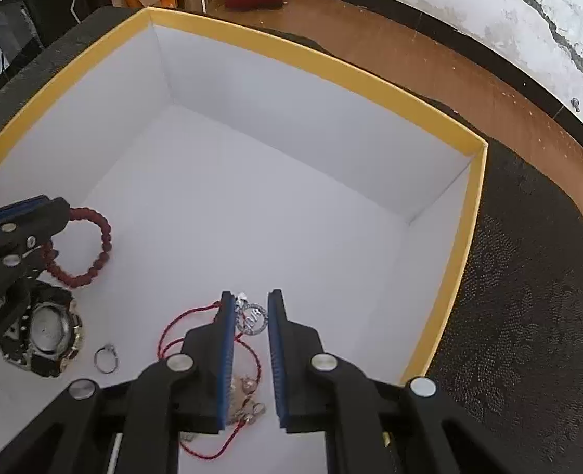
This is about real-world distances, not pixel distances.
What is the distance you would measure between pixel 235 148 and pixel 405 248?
0.151 m

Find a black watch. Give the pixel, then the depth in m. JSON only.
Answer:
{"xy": [43, 336], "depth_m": 0.154}

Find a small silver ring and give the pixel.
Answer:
(106,358)

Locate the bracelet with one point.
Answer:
(88, 247)

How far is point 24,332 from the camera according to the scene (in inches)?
5.19

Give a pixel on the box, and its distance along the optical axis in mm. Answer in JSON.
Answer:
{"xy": [319, 55], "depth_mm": 153}

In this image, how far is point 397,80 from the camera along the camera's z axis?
976 mm

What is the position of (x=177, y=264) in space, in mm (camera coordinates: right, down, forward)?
(-78, 19, 209)

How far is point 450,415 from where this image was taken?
2.43 inches

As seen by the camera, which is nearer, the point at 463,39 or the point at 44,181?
the point at 44,181

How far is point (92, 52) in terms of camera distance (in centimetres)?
14.9

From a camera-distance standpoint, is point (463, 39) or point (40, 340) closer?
point (40, 340)

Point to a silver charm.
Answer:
[254,318]

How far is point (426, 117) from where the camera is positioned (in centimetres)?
15.0

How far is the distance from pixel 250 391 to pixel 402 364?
0.106 meters

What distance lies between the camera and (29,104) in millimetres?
126

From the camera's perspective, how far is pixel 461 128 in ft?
0.465

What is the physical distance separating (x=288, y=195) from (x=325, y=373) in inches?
6.79

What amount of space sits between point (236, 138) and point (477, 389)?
285 mm

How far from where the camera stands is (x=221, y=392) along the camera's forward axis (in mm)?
73

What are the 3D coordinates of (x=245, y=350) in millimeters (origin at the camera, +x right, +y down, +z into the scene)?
(-28, 73, 195)

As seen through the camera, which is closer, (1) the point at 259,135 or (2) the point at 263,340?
(2) the point at 263,340
